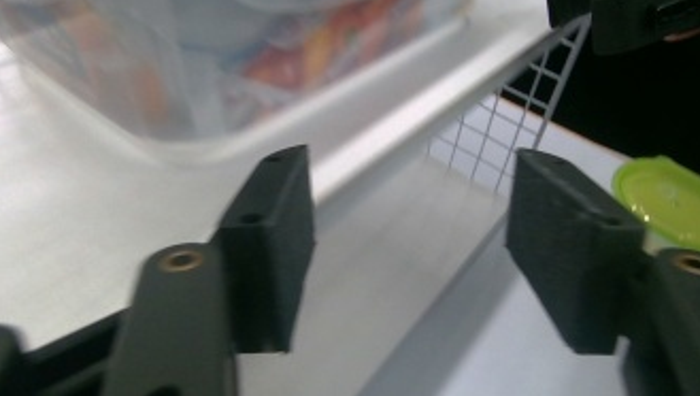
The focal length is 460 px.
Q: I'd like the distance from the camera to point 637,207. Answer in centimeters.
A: 35.7 cm
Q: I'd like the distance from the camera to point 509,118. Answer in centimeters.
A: 52.9 cm
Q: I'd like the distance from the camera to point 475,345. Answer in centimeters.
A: 32.3 cm
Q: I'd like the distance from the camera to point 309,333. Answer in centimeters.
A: 30.9 cm
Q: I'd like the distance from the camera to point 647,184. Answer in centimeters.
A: 37.3 cm
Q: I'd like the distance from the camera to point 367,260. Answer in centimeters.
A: 35.4 cm
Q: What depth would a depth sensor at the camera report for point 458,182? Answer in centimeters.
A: 42.4 cm
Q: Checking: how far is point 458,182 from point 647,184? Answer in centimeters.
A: 15.9 cm
